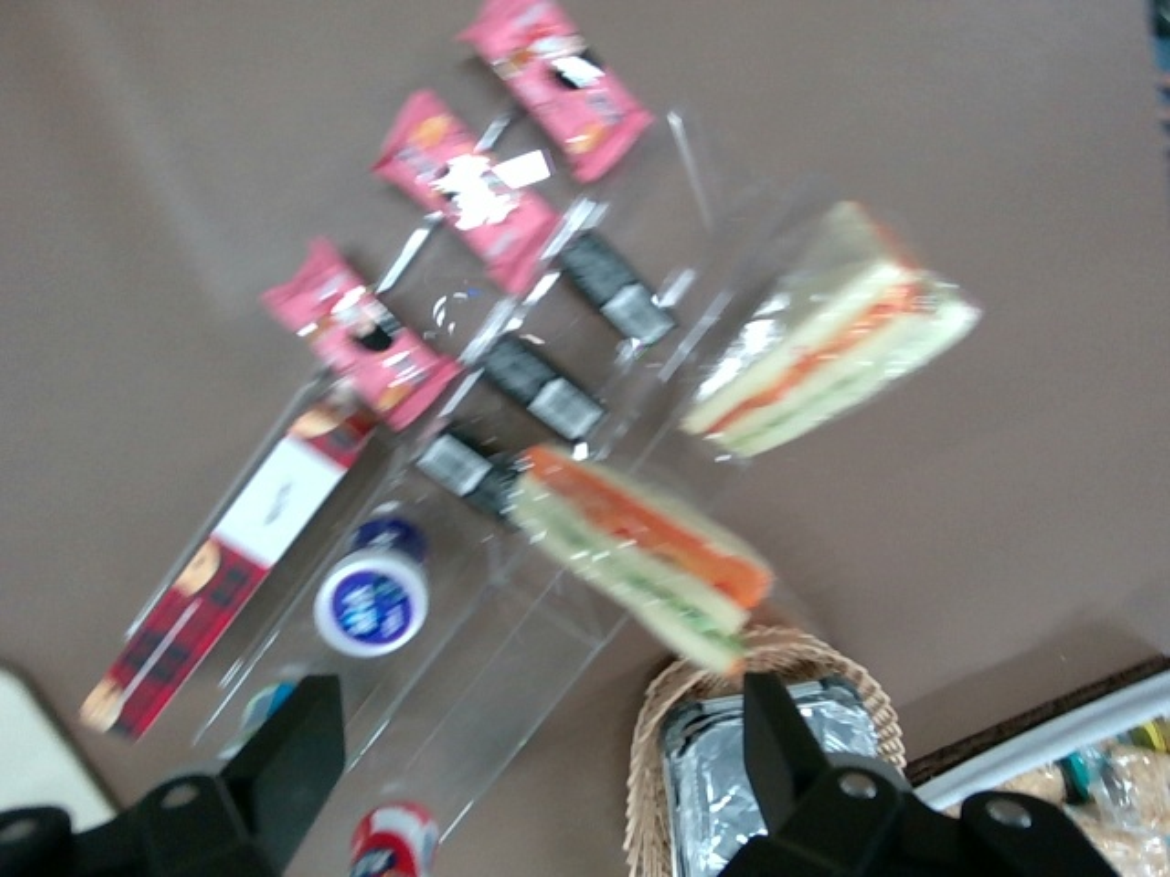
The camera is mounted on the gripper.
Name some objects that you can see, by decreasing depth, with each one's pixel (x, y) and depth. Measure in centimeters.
- clear plastic organizer: [432, 722], 56.9 cm
- wicker basket: [794, 655], 56.5 cm
- silver foil package: [712, 803], 55.3 cm
- pink snack packet: [346, 326], 44.7 cm
- pink snack packet: [428, 152], 43.2 cm
- pink snack packet: [532, 46], 42.8 cm
- red plaid snack box: [302, 468], 41.4 cm
- black snack bar: [452, 459], 39.4 cm
- black snack bar: [514, 364], 38.8 cm
- black snack bar: [589, 262], 38.4 cm
- white blue-lidded bottle: [373, 602], 37.7 cm
- wrapped sandwich: [688, 580], 33.3 cm
- wrapped sandwich: [856, 313], 30.8 cm

